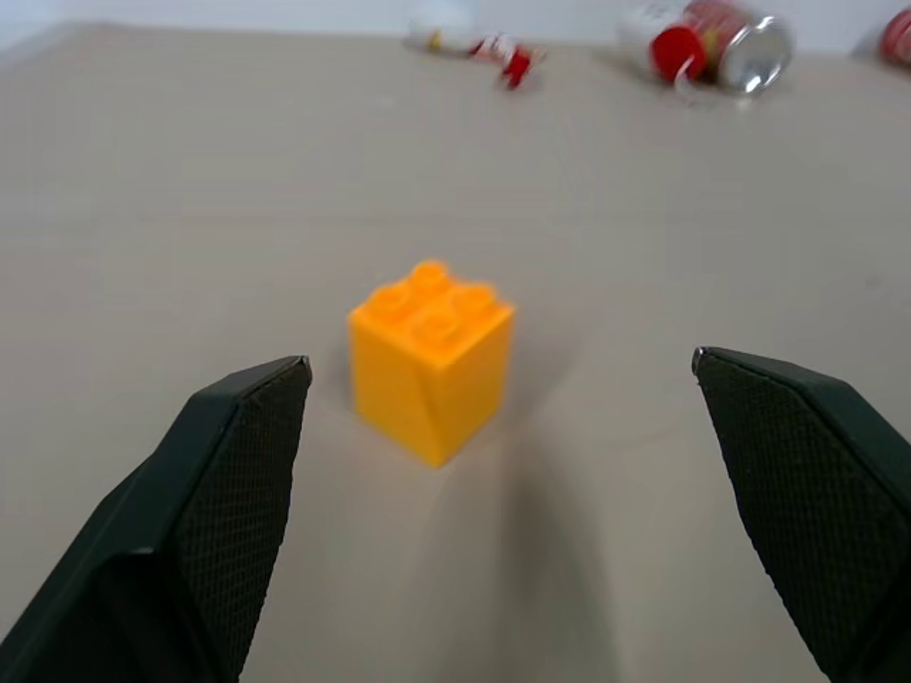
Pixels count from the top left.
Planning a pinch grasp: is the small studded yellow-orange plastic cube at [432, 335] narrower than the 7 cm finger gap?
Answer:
yes
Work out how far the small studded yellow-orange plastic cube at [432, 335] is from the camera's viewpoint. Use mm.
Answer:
Estimated at 144 mm.
